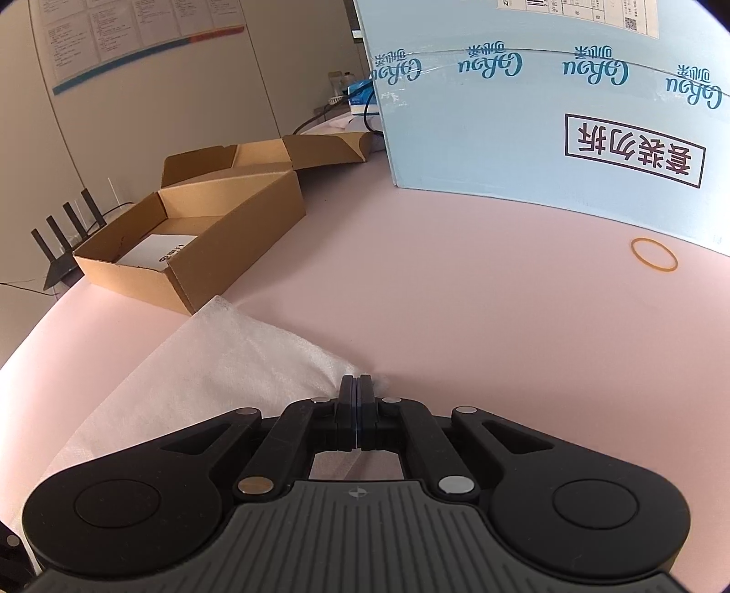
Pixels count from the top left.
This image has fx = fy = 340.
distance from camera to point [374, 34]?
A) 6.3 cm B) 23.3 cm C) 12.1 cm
B)

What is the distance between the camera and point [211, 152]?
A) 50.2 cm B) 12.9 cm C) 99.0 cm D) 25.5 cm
A)

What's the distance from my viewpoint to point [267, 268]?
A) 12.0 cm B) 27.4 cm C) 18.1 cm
B)

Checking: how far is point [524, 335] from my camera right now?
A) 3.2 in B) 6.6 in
B)

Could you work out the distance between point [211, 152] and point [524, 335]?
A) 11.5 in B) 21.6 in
B)

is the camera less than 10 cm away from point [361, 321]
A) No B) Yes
A)

